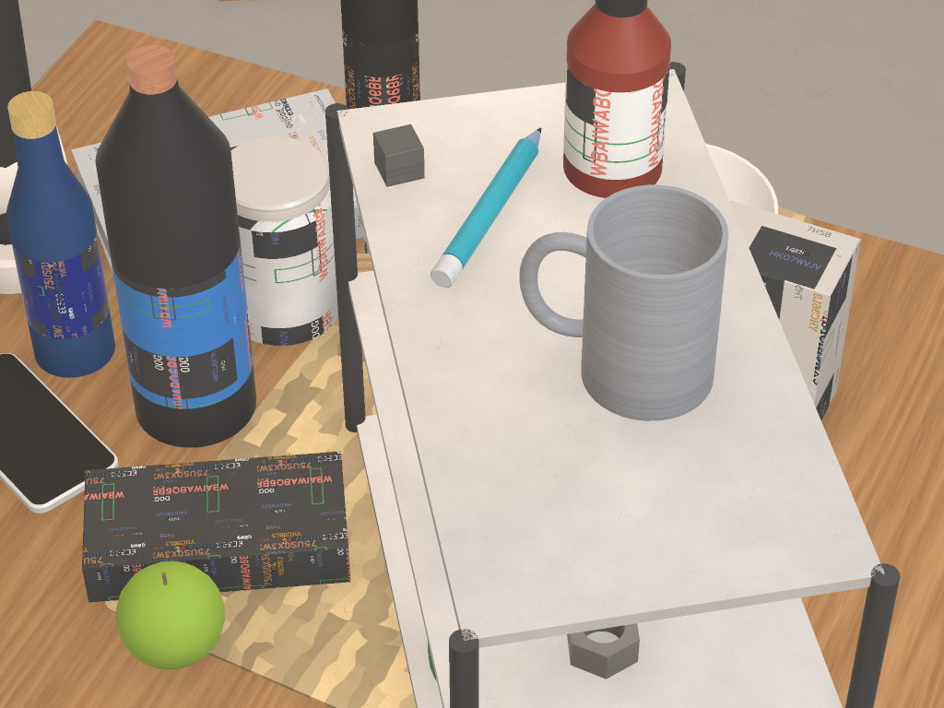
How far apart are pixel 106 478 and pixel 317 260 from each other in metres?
0.22

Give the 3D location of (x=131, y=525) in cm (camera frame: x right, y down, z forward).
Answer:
(-22.7, 11.4, 149.3)

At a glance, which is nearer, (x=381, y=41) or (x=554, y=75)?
(x=381, y=41)

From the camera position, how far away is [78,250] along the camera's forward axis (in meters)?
1.57

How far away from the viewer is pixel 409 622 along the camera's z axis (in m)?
1.47

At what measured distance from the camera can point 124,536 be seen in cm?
148.6

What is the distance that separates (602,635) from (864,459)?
372 mm

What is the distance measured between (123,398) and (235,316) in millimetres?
146

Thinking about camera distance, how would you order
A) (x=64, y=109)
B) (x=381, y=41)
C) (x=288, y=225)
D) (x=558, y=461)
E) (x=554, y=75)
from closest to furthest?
(x=558, y=461) < (x=288, y=225) < (x=381, y=41) < (x=64, y=109) < (x=554, y=75)

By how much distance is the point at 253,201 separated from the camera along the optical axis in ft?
5.15

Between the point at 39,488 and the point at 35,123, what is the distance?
25.5 cm

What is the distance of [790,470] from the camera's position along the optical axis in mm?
1188

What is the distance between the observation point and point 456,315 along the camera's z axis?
4.175 feet

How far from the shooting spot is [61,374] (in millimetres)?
1644

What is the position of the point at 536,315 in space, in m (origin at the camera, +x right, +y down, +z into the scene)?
(0.035, -0.021, 1.224)

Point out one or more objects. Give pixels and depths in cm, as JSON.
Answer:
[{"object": "jar", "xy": [286, 239], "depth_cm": 158.3}, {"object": "bottle", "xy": [56, 248], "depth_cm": 155.7}]

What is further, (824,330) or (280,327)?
(280,327)

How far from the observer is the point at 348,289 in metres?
1.50
